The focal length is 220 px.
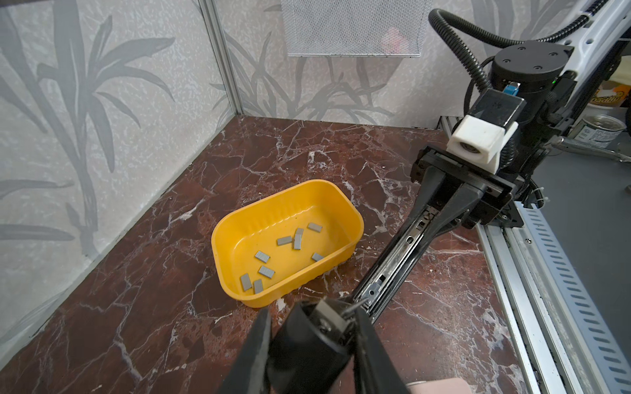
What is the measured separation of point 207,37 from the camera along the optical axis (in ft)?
2.26

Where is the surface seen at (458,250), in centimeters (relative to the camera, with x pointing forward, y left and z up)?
(40.7, -26.5, -9.3)

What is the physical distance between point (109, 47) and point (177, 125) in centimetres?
20.2

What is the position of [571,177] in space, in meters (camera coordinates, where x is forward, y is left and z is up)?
(0.511, -0.594, 0.040)

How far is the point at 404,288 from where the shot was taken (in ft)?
1.20

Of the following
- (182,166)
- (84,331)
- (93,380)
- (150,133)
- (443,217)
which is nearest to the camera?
(443,217)

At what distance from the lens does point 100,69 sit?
432 mm

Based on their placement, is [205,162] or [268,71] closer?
[205,162]

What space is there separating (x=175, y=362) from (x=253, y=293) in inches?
5.13

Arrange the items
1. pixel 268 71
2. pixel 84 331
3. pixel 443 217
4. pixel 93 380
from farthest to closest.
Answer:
pixel 268 71
pixel 84 331
pixel 93 380
pixel 443 217

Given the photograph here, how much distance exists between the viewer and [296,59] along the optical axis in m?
0.71

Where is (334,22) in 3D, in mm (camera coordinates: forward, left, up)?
(579, -52, 426)

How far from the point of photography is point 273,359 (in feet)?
0.23

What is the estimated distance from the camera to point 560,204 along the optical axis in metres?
0.46

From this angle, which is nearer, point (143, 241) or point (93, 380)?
point (93, 380)

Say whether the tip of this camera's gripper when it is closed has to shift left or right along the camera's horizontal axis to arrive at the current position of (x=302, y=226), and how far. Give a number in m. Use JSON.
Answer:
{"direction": "left", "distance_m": 0.025}

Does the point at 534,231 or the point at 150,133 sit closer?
the point at 534,231

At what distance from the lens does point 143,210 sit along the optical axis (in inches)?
20.42

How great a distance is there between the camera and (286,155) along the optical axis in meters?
0.63

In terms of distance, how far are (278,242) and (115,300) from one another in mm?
286

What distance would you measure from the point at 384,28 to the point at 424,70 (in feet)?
0.60

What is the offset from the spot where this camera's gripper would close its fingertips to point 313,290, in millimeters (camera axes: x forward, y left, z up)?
(277, 1, -97)

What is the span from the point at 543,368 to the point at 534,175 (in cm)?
41.1

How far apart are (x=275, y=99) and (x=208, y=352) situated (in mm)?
738

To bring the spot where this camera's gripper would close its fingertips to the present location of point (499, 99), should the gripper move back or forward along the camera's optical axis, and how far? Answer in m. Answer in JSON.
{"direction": "forward", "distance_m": 0.081}

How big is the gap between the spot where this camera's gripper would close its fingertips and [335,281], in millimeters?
300

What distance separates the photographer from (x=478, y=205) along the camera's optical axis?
0.828ft
